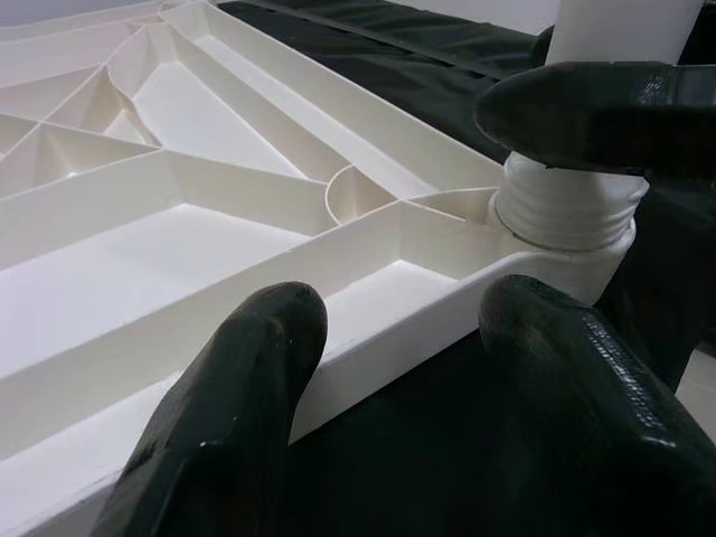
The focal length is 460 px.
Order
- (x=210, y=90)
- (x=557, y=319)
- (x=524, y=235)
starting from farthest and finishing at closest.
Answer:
(x=210, y=90) > (x=524, y=235) > (x=557, y=319)

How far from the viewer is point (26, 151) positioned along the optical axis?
14.6 cm

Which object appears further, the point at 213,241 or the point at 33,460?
the point at 213,241

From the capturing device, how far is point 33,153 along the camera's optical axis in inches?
5.85

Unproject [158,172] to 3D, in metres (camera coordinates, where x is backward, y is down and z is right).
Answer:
(-0.144, -0.030, -0.065)

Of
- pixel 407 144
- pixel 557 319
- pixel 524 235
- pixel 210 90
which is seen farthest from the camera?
pixel 210 90

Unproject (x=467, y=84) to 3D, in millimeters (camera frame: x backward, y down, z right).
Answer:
(-268, -109, 62)

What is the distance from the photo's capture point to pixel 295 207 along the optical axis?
0.136 m

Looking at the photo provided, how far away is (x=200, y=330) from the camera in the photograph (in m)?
0.099

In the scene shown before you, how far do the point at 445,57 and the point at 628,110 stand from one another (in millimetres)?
259

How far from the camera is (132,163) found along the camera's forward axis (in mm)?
138

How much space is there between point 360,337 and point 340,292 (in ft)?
0.135

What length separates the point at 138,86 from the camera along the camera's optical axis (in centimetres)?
21.9

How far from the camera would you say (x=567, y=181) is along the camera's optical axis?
0.297 ft

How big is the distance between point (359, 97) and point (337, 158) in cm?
4.5

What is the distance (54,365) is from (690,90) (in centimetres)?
12.1

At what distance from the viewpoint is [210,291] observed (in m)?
0.093

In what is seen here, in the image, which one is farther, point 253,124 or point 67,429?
point 253,124

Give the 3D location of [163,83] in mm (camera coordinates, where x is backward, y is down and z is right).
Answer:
(-227, -93, -99)

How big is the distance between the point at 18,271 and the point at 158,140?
7.1cm

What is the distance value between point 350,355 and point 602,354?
0.040 metres

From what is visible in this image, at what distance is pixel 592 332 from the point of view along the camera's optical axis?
66 mm

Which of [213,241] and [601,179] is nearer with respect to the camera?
[601,179]
